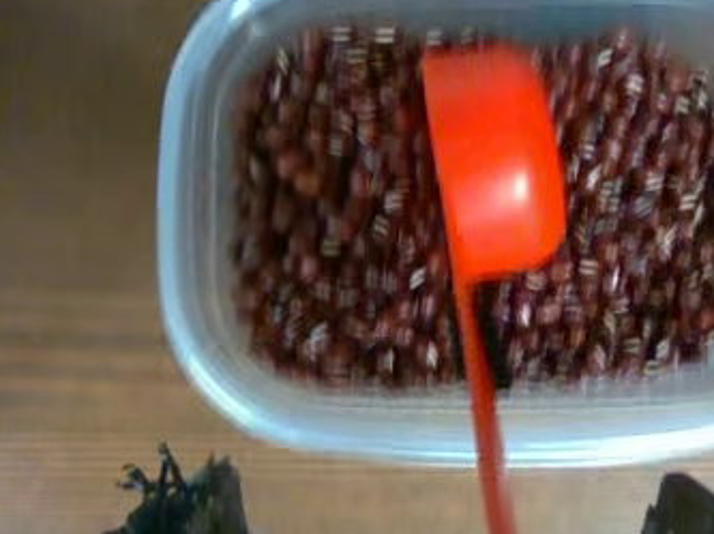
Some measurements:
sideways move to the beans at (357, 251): left 2.5 cm
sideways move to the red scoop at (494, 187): right 0.9 cm
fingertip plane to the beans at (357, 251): 8.5 cm
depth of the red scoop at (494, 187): 16.1 cm
